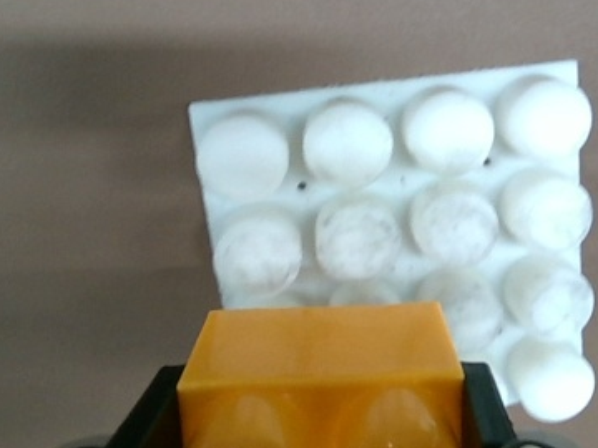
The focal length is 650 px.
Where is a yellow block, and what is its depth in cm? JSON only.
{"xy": [308, 402], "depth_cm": 13.5}
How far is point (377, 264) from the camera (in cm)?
20.2
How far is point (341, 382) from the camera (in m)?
0.135
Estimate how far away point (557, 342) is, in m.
0.224
